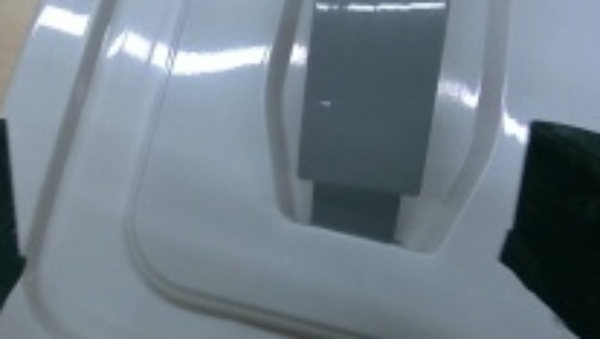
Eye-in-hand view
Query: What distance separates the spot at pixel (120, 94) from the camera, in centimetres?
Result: 14.7cm.
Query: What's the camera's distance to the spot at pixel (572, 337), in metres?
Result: 0.145m.
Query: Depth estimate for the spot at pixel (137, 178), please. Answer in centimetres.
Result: 14.5cm.
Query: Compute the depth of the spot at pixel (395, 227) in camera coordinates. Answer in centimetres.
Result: 14.5cm.
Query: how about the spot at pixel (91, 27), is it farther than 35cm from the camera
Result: No.
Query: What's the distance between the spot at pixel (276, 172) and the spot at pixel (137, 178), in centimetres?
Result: 3.2cm.
